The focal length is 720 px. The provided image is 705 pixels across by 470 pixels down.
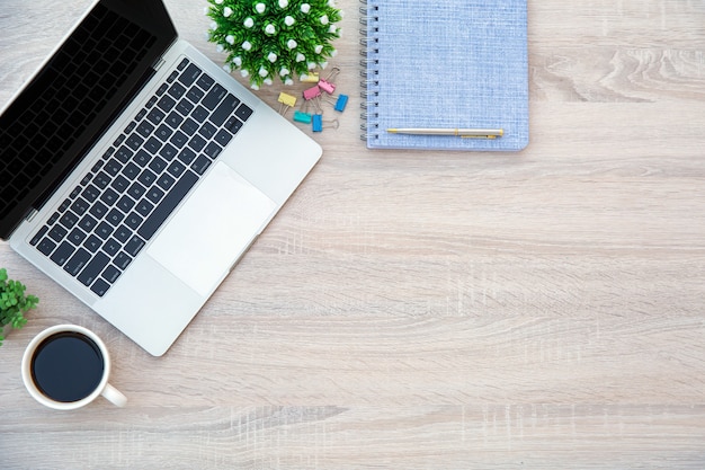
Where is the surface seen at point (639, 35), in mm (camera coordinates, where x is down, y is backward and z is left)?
(-274, -991, -394)

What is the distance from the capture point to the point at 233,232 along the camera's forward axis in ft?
3.01

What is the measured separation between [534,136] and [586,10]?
189 mm

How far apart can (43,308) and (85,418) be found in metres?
0.15

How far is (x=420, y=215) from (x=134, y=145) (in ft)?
1.24

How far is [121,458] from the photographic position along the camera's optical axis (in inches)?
35.6

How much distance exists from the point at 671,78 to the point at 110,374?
2.76 ft

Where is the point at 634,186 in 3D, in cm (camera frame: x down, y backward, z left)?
(-7, -98, -38)

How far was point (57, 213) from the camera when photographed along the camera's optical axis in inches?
34.9

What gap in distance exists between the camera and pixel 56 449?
0.90m

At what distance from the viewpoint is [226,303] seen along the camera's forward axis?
93cm

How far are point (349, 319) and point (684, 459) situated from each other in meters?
0.48

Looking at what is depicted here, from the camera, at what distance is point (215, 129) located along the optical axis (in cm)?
92

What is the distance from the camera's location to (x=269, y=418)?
0.92m

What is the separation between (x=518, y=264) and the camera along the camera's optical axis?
3.14 ft

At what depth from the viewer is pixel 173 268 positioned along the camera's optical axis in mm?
903

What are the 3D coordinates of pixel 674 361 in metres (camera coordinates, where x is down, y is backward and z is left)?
(0.17, -0.96, -0.43)

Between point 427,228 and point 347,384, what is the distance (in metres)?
0.23
